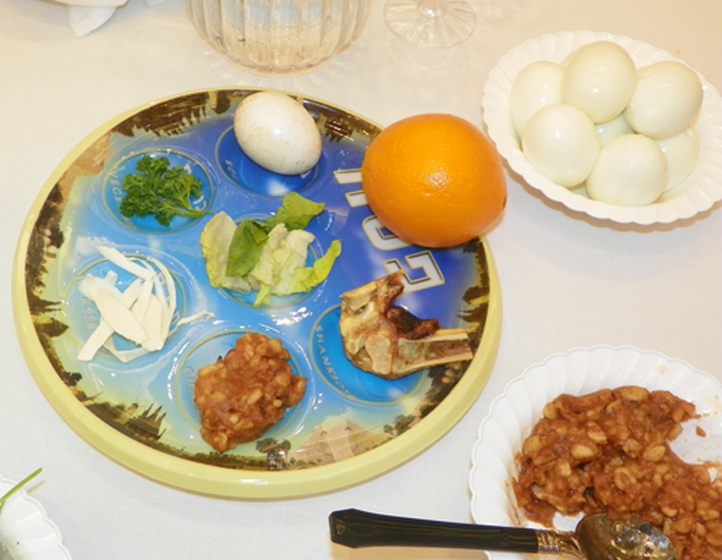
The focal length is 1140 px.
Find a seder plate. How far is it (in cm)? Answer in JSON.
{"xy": [303, 324], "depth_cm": 66.3}
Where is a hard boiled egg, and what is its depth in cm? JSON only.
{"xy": [277, 133], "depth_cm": 69.9}
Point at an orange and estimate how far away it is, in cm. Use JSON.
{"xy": [433, 181], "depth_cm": 65.8}
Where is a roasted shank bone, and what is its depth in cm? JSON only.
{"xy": [394, 332], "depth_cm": 64.6}
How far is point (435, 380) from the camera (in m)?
0.641
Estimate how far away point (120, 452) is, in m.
0.591
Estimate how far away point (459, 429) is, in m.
0.650
